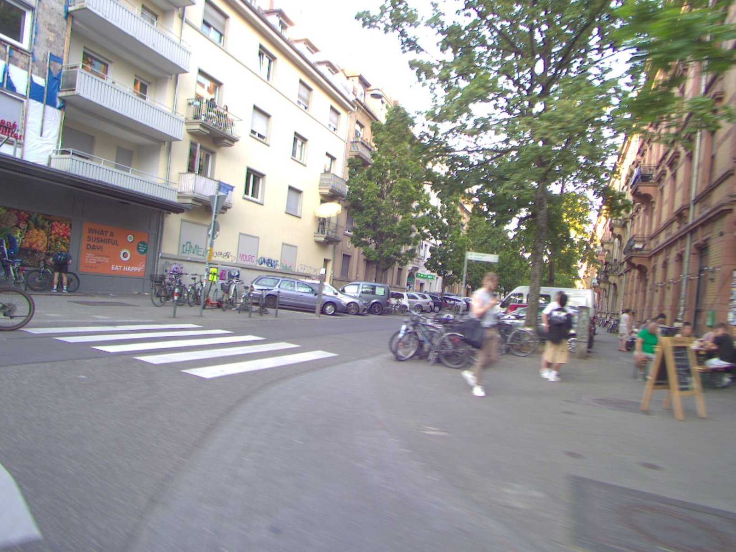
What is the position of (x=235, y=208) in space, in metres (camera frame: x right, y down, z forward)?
(-6.88, -3.35, 23.76)

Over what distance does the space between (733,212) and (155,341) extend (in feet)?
47.4

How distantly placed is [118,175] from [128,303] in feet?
15.8

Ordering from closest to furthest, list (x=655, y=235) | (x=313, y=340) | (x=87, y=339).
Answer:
(x=87, y=339)
(x=313, y=340)
(x=655, y=235)

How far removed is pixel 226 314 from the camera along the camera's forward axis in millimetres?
15579

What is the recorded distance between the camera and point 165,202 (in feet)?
56.4

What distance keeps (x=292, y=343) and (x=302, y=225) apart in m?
19.9

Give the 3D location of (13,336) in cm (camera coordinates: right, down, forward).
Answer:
(-581, 95, 752)

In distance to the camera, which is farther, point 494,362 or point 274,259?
point 274,259

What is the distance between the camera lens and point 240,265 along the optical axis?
2438 cm

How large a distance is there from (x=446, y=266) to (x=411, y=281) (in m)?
9.36

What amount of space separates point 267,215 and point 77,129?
10.5m

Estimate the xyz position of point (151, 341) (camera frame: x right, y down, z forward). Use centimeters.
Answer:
(-405, 118, 853)

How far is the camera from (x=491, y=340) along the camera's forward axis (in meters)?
6.95

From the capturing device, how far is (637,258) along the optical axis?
914 inches

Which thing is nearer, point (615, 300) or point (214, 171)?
point (214, 171)

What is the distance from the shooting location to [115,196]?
15.6 m

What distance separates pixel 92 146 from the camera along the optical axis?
59.2 ft

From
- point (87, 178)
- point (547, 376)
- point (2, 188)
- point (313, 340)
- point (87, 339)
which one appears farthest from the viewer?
point (87, 178)

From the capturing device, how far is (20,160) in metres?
14.6

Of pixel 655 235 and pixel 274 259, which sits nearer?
pixel 655 235

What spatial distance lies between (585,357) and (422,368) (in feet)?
22.3

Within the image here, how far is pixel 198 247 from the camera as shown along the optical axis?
21659mm
